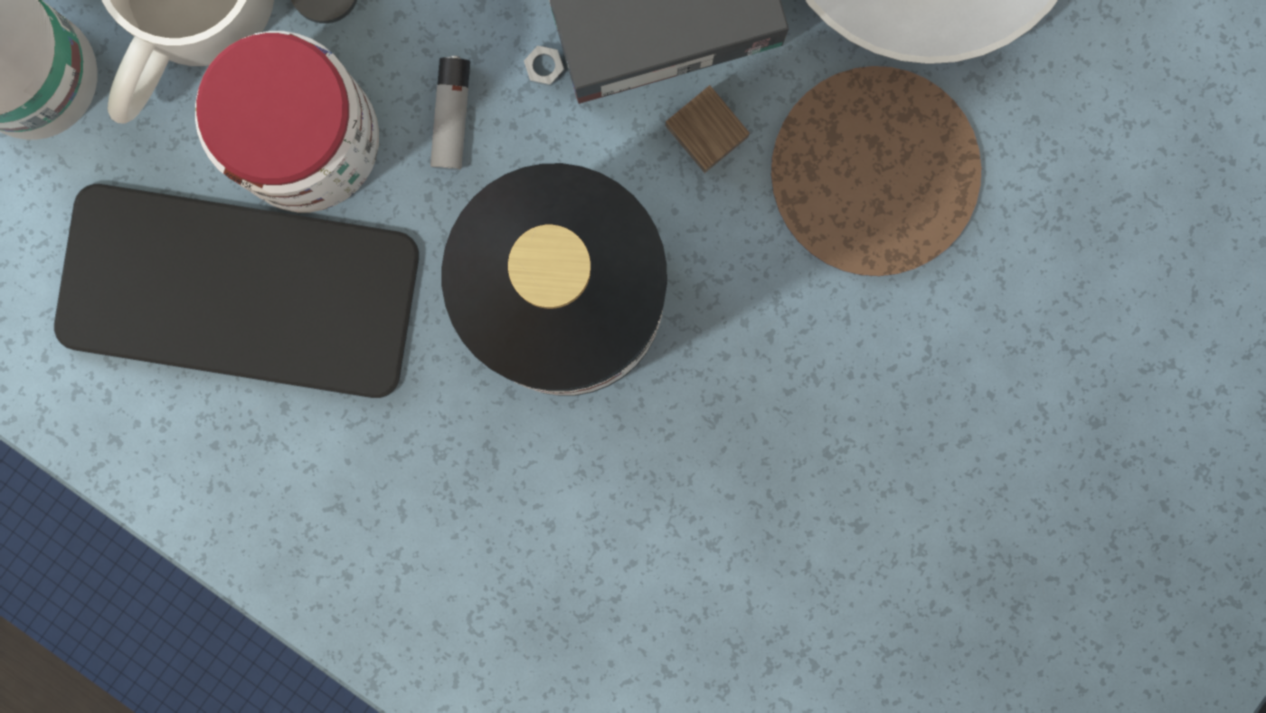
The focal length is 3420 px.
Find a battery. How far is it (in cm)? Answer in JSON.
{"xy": [450, 113], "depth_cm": 154.9}
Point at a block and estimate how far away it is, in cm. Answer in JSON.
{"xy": [707, 128], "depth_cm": 154.0}
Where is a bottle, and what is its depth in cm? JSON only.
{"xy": [555, 279], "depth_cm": 125.0}
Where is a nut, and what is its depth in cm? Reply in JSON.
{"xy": [543, 52], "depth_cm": 155.5}
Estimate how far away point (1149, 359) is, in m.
1.560
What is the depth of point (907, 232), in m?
1.558
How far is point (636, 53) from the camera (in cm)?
149.6
